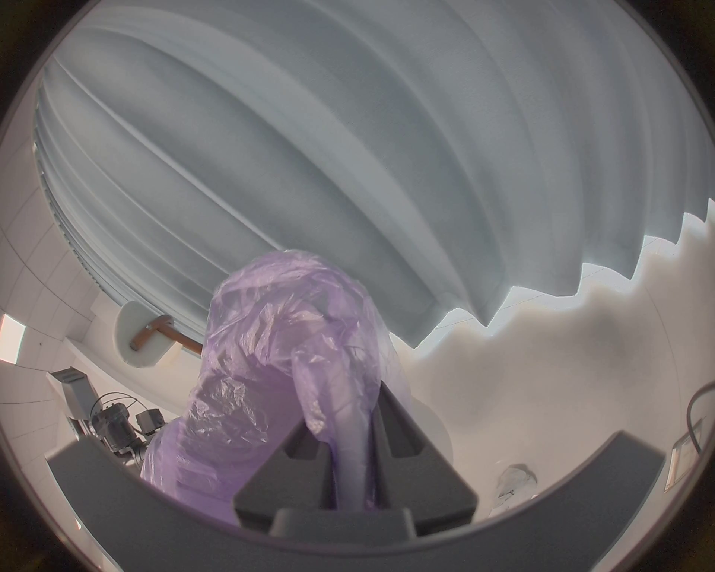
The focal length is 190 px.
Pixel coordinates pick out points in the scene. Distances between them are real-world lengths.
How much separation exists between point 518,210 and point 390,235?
0.767 feet

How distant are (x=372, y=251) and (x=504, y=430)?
481mm

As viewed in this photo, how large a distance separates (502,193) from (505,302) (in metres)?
0.33

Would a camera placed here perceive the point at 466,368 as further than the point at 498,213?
Yes

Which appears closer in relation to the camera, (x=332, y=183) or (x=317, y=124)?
(x=317, y=124)

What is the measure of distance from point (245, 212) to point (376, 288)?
292 millimetres

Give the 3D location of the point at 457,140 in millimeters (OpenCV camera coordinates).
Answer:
(139, -202, 207)

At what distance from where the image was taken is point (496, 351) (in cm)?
39.9

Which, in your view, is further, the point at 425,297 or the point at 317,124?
the point at 425,297

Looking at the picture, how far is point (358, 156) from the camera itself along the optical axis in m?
0.20

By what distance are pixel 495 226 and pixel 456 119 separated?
0.20m

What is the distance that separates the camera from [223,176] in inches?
9.74

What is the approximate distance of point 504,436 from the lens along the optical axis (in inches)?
10.86

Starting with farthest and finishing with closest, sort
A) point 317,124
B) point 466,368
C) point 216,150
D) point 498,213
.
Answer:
point 466,368 > point 498,213 > point 216,150 > point 317,124

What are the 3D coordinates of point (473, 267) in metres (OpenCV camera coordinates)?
(0.204, -0.032, 0.303)

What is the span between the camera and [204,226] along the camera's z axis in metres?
0.36

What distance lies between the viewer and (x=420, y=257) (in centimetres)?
38.2

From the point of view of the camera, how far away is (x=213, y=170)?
23.7 cm

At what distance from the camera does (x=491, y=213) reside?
282mm

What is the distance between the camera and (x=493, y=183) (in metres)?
0.23

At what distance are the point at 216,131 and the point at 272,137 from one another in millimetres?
99

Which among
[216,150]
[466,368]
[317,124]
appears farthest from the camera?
[466,368]

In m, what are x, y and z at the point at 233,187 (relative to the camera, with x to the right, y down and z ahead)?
(-0.201, -0.160, 0.259)
